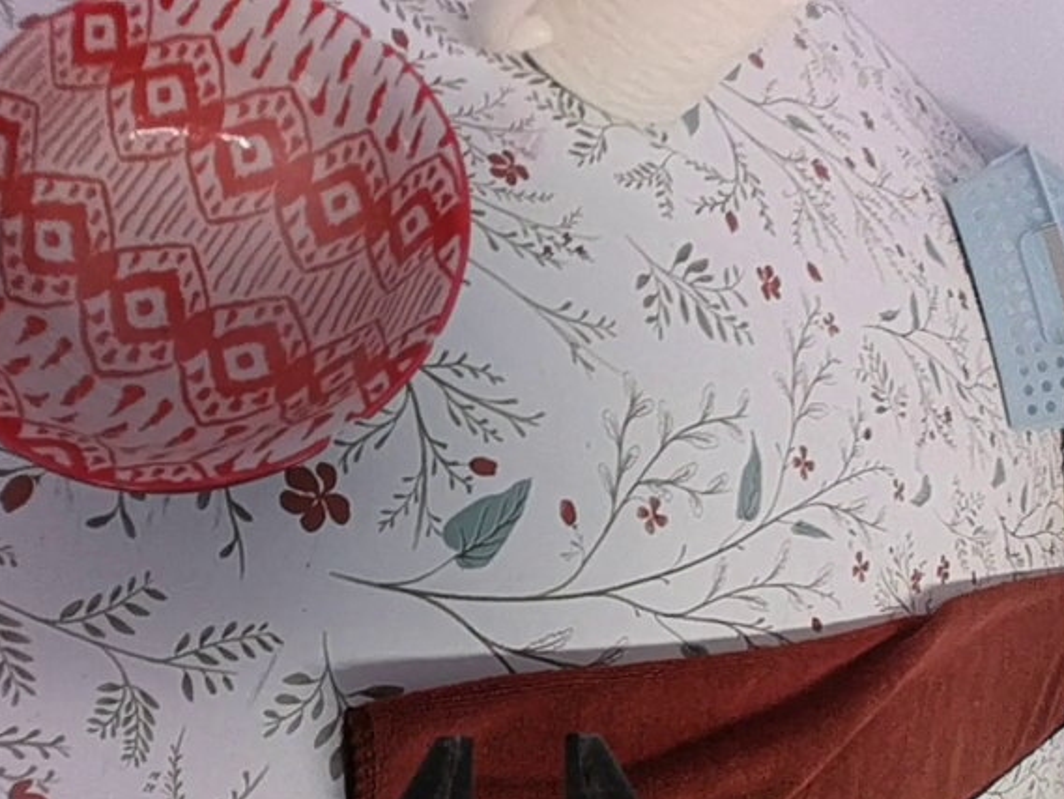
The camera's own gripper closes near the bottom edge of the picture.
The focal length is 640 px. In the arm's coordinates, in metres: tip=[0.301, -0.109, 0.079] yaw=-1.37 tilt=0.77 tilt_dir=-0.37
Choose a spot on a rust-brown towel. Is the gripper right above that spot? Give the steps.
Rust-brown towel: pixel (788, 766)
Spot straight below the gripper: (388, 678)
Error right in the image ≈ 0.151 m
Error up in the image ≈ -0.052 m
Image right, in the arm's axes = (cos(yaw), sin(yaw)) = (cos(-1.37), sin(-1.37)) = (0.199, -0.980)
Image up, in the arm's axes = (-sin(yaw), cos(yaw)) = (0.980, 0.199)
Move = error right × image right + error up × image up = 0.151 × (0.199, -0.980) + (-0.052) × (0.980, 0.199) = (-0.021, -0.158) m
New position = tip + move = (0.301, -0.109) + (-0.021, -0.158) = (0.280, -0.267) m
Distance to move = √((-0.021)² + (-0.158)²) = 0.159 m
Lined up (within 0.02 m)? 0.159 ≥ 0.02, so no
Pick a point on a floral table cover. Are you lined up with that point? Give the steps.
Floral table cover: pixel (700, 423)
Spot straight below the gripper: (388, 678)
Error right in the image ≈ 0.113 m
Error up in the image ≈ 0.080 m
Image right, in the arm's axes = (cos(yaw), sin(yaw)) = (cos(-1.37), sin(-1.37)) = (0.199, -0.980)
Image up, in the arm's axes = (-sin(yaw), cos(yaw)) = (0.980, 0.199)
Move = error right × image right + error up × image up = 0.113 × (0.199, -0.980) + 0.080 × (0.980, 0.199) = (0.101, -0.095) m
New position = tip + move = (0.301, -0.109) + (0.101, -0.095) = (0.402, -0.204) m
Distance to move = √(0.101² + (-0.095)²) = 0.139 m
Lined up (within 0.02 m)? 0.139 ≥ 0.02, so no
